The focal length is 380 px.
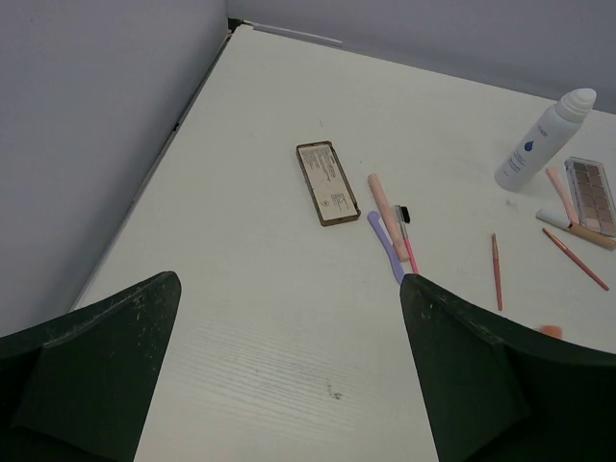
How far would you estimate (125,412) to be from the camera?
106 mm

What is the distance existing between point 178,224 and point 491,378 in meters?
0.43

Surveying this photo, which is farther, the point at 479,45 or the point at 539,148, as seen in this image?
the point at 479,45

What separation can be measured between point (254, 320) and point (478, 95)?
527mm

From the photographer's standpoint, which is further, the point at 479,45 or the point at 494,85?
the point at 494,85

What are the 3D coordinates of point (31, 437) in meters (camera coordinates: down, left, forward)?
(0.038, 0.052, 0.071)

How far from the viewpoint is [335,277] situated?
44.0 centimetres

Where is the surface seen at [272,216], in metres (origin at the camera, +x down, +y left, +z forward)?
(-0.026, 0.039, 0.475)

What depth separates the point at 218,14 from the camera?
645mm

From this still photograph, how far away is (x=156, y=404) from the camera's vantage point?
0.36 m

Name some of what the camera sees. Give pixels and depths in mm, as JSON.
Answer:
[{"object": "pink stick", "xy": [389, 218], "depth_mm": 481}, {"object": "purple stick", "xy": [387, 245], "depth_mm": 464}]

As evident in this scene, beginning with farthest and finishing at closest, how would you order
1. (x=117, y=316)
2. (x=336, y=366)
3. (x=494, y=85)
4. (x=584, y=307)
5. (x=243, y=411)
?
1. (x=494, y=85)
2. (x=584, y=307)
3. (x=336, y=366)
4. (x=243, y=411)
5. (x=117, y=316)

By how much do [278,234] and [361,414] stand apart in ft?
0.72

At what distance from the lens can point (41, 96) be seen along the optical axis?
0.32 meters

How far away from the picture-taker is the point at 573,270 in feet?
1.55

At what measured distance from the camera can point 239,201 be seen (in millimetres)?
481

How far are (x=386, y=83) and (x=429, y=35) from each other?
121mm

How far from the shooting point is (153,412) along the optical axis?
35.5cm
